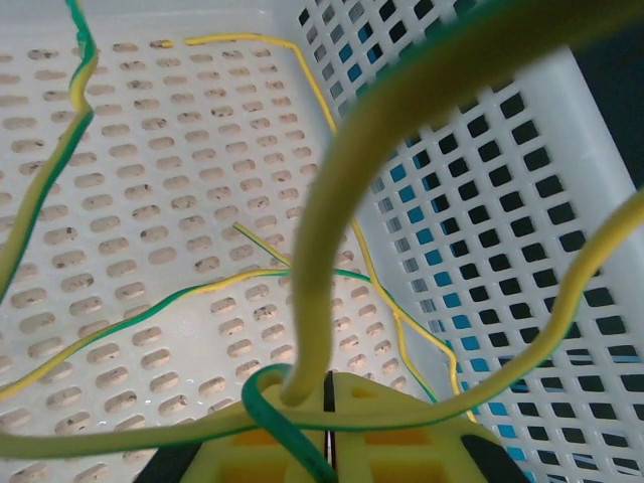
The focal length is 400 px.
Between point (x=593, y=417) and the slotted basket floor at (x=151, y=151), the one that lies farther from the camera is the slotted basket floor at (x=151, y=151).
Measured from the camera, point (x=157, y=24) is 18 cm away.
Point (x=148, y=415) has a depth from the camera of 14 cm.
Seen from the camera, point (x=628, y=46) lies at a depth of 14 cm.
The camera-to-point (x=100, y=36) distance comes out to 17 cm.
